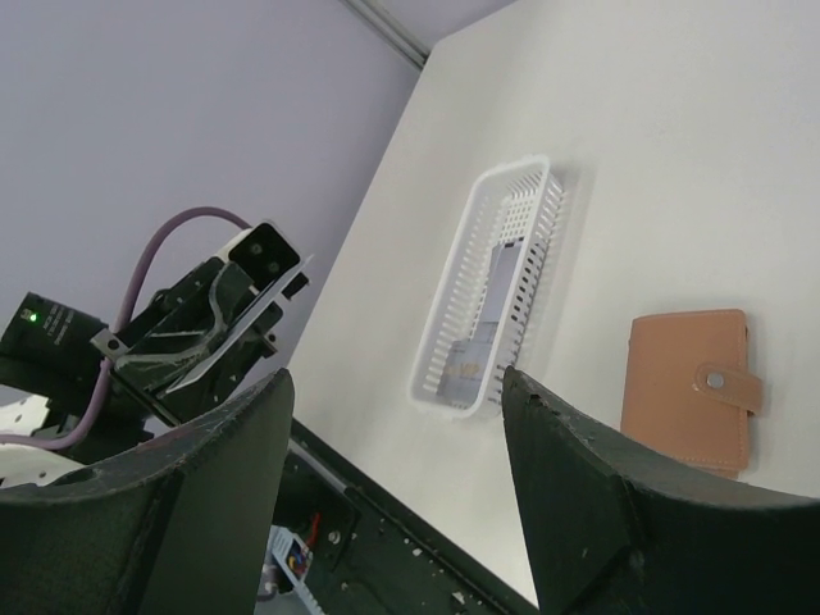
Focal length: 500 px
If a hook dragged the orange-brown wallet horizontally until it reached the nearer side edge of the picture, would it move left or right?
=> Right
Someone who gets it wrong says the orange-brown wallet is on which side of the gripper in the camera view, left or right?
=> Left
